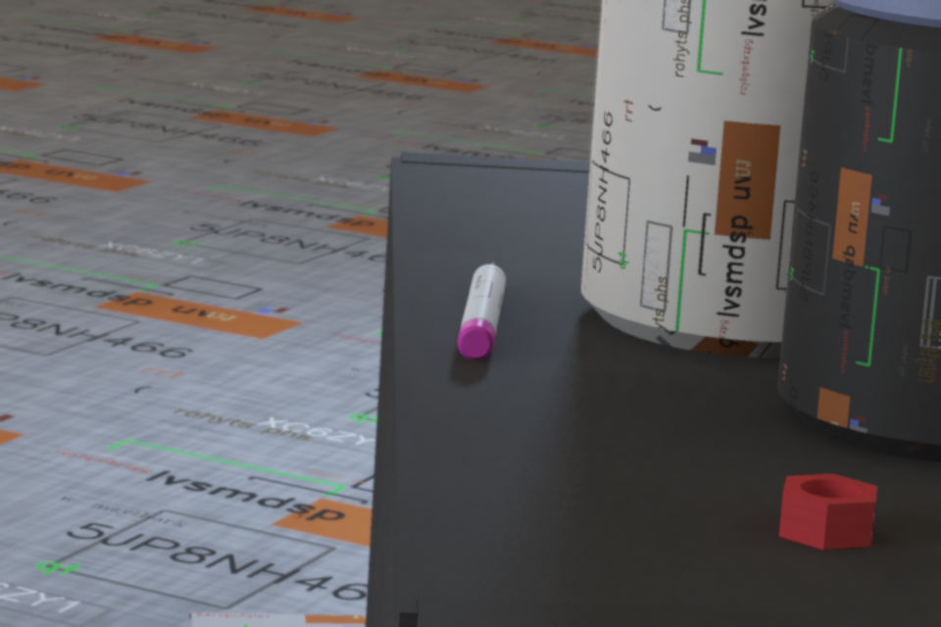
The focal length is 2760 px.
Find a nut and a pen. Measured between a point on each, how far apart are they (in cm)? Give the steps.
Nut: pixel (827, 511), depth ≈ 57.4 cm
Pen: pixel (481, 313), depth ≈ 71.8 cm
Gap across the image ≈ 8.2 cm
Depth gap = 71.8 - 57.4 = 14.4 cm
Distance = √(gap across the image² + depth gap²) = √(8.2² + 14.4²) = 16.6 cm
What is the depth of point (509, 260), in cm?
82.0
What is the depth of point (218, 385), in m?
1.555
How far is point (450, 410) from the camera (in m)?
0.660
